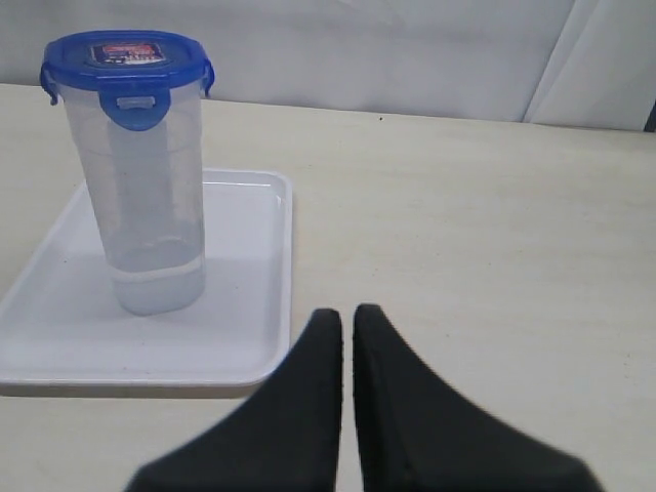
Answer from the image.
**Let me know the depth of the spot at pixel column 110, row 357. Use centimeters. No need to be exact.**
34 centimeters

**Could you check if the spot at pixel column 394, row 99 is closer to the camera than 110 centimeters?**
yes

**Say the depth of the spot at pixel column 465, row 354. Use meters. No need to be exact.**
0.36 meters

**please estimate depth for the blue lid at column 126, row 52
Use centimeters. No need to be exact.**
28 centimeters

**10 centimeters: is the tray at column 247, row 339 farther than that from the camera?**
yes

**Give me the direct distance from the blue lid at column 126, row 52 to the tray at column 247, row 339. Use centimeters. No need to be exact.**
20 centimeters

